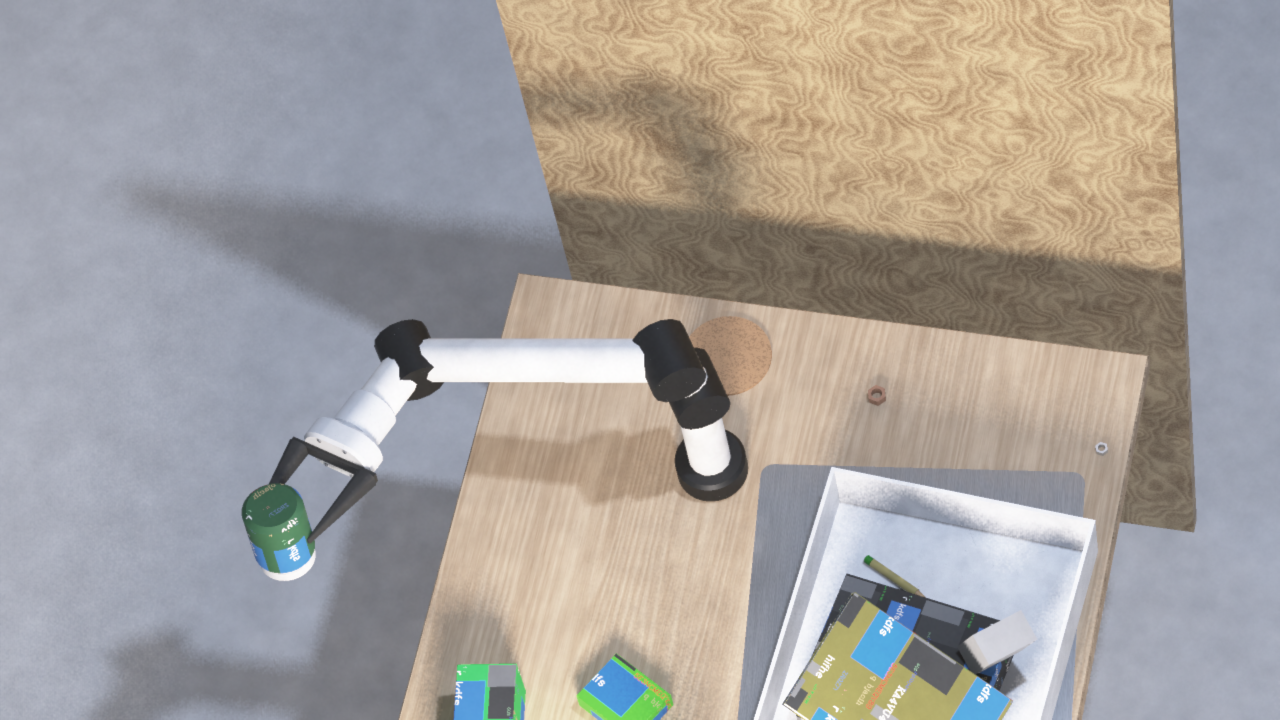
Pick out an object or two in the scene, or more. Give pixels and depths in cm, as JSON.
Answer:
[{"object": "block", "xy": [997, 642], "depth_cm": 494.5}, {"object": "nut", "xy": [874, 391], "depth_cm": 523.5}]

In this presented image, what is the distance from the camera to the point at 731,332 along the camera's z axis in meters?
5.30

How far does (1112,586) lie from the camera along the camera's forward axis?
232.13 inches

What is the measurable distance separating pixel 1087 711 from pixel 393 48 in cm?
141.3

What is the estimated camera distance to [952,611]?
502.4cm

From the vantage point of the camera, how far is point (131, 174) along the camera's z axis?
6.40 metres

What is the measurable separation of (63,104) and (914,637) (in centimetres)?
200.5

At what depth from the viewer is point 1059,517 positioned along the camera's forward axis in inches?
198.84

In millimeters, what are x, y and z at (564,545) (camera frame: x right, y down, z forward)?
(-85, 209, 5194)

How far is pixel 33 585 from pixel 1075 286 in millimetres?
1522

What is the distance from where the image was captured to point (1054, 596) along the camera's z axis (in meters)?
5.08

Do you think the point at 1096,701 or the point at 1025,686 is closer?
the point at 1025,686

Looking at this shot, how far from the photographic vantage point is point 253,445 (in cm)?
615.8

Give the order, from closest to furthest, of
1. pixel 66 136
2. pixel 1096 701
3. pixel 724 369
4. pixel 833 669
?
1. pixel 833 669
2. pixel 724 369
3. pixel 1096 701
4. pixel 66 136

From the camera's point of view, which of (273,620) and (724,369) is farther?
(273,620)

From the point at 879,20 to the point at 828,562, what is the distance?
60.9 cm

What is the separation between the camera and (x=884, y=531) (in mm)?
5148

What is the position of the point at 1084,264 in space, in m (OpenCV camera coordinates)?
(0.519, -0.112, 5.383)
